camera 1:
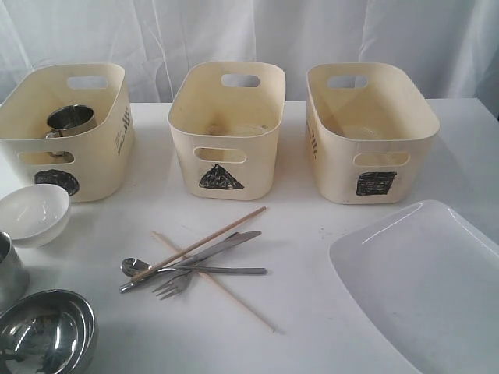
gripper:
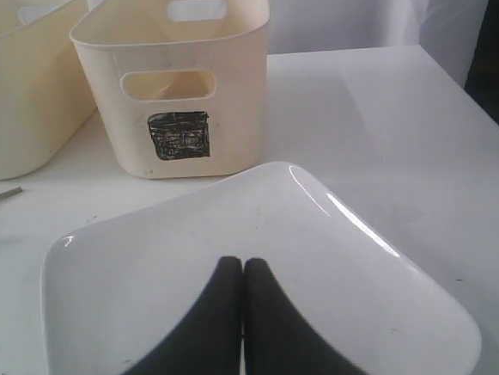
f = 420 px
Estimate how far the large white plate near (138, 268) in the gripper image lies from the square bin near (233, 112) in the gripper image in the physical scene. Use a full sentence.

The distance from the square bin near (233, 112) in the gripper image to the large white plate near (138, 268) in the gripper image is 0.150 m.

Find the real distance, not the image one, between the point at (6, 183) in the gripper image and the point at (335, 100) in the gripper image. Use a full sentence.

Measured point to point, the point at (6, 183) in the gripper image and the point at (335, 100) in the gripper image are 0.396 m apart.

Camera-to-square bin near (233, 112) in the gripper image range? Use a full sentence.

The square bin near (233, 112) in the gripper image appears at a camera distance of 0.362 m.

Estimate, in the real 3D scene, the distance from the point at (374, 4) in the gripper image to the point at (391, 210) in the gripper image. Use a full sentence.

In the real scene, the point at (374, 4) in the gripper image and the point at (391, 210) in the gripper image are separated by 0.457 m, point to point.

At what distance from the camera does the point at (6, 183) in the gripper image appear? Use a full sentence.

Along the camera's viewing axis, the point at (6, 183) in the gripper image is 0.430 m out.

